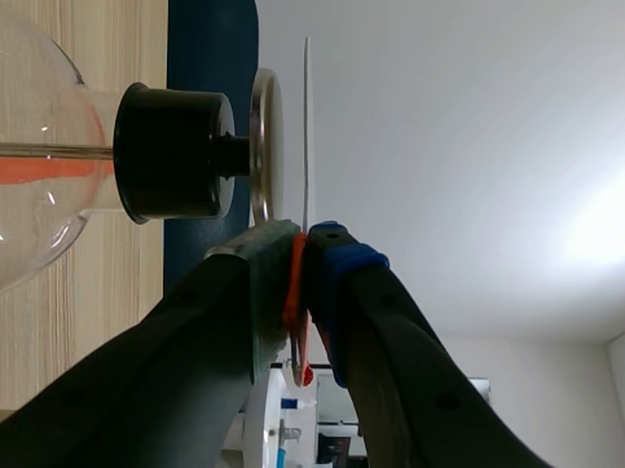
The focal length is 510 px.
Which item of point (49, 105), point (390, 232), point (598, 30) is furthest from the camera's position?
point (390, 232)

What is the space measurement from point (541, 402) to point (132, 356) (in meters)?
2.724

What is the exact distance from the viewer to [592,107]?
1.178m

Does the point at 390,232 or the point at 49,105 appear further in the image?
the point at 390,232

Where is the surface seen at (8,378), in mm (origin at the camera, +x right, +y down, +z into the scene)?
(-168, 80, 293)

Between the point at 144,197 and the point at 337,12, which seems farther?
the point at 337,12

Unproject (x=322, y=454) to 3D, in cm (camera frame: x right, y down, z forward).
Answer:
(5.6, 115.0, 265.3)

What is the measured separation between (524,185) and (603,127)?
0.937 feet

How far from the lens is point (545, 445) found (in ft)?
7.617

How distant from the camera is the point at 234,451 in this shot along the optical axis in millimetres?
2329

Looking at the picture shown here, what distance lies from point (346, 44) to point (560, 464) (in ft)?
7.198

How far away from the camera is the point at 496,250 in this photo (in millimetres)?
1778

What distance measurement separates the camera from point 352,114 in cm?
127.0

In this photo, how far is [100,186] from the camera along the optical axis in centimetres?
13.6

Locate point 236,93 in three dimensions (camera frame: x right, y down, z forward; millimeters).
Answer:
(-93, -172, 623)

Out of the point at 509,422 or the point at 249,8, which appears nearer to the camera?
the point at 249,8

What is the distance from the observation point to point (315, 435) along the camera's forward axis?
2379 mm

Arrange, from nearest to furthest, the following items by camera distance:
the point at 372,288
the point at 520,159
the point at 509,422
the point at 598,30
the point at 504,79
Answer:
1. the point at 372,288
2. the point at 598,30
3. the point at 504,79
4. the point at 520,159
5. the point at 509,422

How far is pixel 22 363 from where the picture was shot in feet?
1.000

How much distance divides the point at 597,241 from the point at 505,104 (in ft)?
2.587

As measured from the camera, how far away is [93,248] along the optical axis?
386 millimetres

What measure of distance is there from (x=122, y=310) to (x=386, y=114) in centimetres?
96.1

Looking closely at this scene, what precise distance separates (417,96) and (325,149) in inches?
12.02
